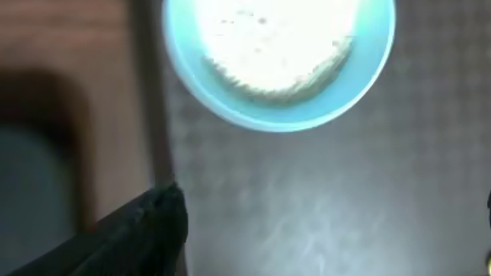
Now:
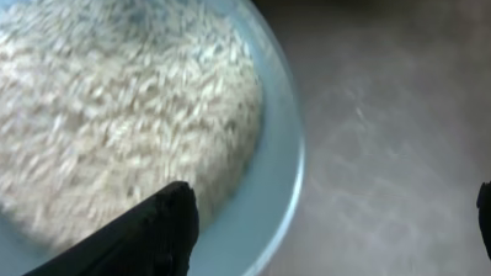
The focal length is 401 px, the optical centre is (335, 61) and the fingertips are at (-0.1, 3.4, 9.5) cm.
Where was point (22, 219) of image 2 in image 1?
[222, 68]
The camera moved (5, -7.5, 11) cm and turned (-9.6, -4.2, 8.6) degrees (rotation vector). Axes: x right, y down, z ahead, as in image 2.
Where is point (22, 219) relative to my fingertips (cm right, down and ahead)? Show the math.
Same point in image 1: (222, 68)
Lens distortion: small
With the camera's turn undone = (222, 68) rotated by (9.6, 4.2, -8.6) degrees = (250, 16)
Parallax in x = 250 − 22 = 228 px
Pixels from centre = 250 − 335 = -85 px
Depth = (focal length × move right − pixels from centre × move ahead) ÷ parallax = (401 × 5 − (-85) × 11) ÷ 228 = (2005 − (-935)) ÷ 228 = 2940 ÷ 228 = 12.9 cm
Right of the camera ≈ -10.2 cm
Down from the camera ≈ 5.2 cm
Offset = (right, down, depth) − fingertips = (-10.2, 5.2, 12.9) − (-0.1, 3.4, 9.5) = (-10.1, 1.8, 3.4) cm
Between the fingers? no
